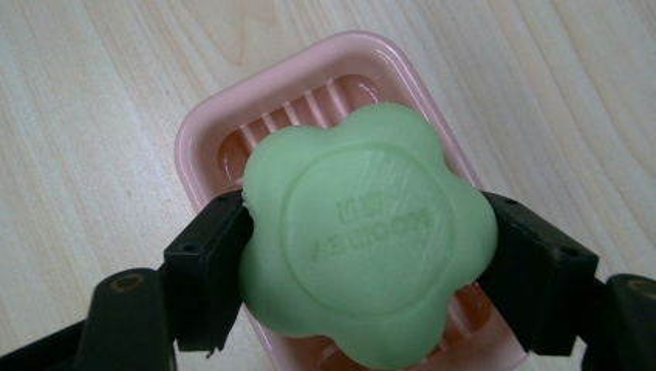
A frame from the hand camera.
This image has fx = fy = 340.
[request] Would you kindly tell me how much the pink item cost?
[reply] I can't tell its price from the photo.
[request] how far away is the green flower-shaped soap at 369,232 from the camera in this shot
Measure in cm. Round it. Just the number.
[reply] 7
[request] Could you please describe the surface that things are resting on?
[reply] It is a light surface with a wood-grain pattern.
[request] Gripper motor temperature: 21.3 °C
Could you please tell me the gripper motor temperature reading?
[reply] 21.3 °C
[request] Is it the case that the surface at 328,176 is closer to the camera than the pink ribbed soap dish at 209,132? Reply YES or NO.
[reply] YES.
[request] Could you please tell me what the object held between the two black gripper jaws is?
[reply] A green flower-shaped soap.
